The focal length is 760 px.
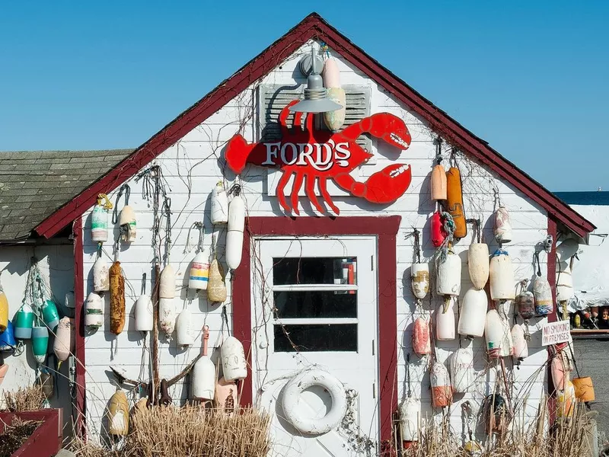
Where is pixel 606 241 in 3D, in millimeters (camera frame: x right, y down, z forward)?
(7730, 322, 19578)

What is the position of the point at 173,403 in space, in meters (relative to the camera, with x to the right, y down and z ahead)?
(-1.35, 1.80, 7.86)

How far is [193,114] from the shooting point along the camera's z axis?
7.83m

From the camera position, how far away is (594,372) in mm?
13766

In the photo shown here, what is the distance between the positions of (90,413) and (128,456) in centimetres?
79

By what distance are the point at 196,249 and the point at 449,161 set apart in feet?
9.10

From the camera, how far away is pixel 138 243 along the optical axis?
792 centimetres

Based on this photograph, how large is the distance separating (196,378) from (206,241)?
139cm

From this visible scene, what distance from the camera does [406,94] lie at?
7801mm

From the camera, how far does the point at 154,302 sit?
7.86 metres

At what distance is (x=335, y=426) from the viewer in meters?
7.85

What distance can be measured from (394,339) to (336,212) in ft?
4.73

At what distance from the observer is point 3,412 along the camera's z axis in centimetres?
768

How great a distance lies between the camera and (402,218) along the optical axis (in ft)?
26.0

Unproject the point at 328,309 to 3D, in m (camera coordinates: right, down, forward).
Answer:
(0.25, 0.84, 7.96)

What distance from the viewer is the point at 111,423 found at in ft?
25.2

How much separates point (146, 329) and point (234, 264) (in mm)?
1123

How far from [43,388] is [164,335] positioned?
1.65 meters
